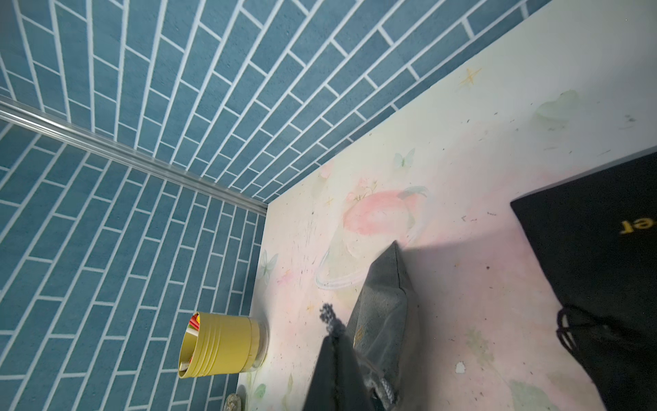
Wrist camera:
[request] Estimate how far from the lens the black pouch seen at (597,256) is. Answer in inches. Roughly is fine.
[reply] About 7 in from the camera.
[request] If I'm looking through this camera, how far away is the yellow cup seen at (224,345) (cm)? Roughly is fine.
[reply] 47 cm.
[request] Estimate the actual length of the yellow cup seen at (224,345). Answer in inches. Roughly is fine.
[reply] About 7 in, I think.
